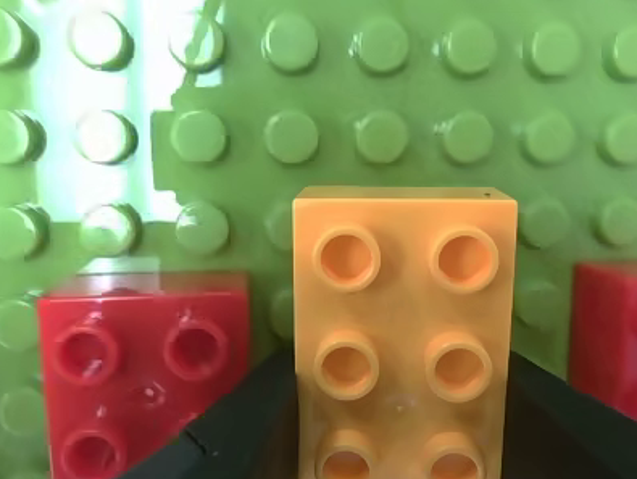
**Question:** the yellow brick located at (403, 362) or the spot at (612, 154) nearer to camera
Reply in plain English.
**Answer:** It's the yellow brick located at (403, 362).

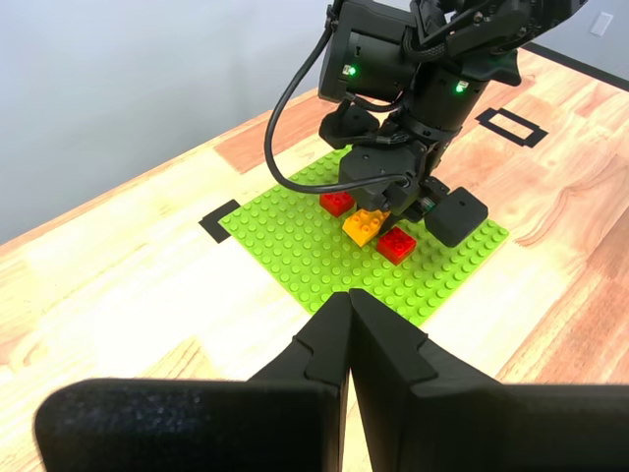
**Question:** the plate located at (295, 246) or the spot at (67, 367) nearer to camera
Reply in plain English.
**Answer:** It's the spot at (67, 367).

